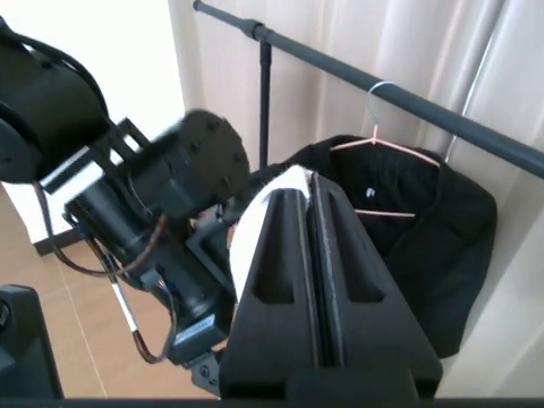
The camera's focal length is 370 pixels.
Relative to the camera, the spot at pixel (206, 91) sits at a depth of 161 cm.
In the real scene, the spot at pixel (82, 389) and the spot at pixel (383, 44) are separated by 146 cm, point to point.
The spot at pixel (481, 292) sits 75 cm from the camera.
